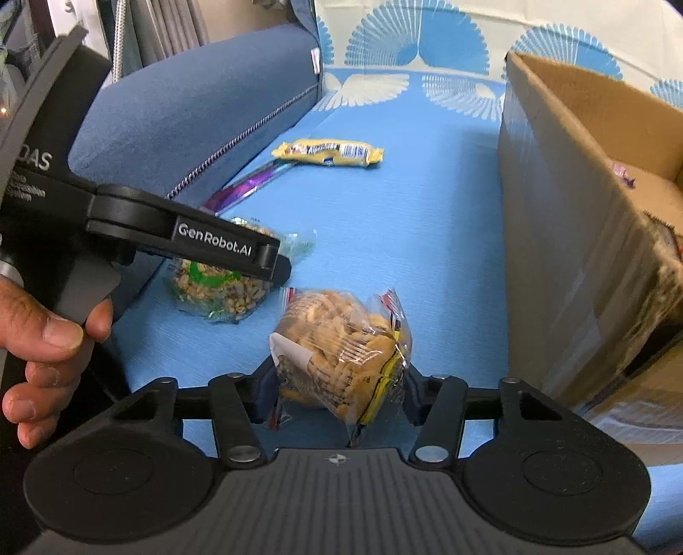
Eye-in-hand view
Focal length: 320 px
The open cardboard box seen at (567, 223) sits 3.8 in from the camera.
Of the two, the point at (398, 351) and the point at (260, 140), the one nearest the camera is the point at (398, 351).
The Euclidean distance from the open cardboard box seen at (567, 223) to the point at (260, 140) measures 15.8 in.
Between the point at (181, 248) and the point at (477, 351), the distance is 6.6 in.
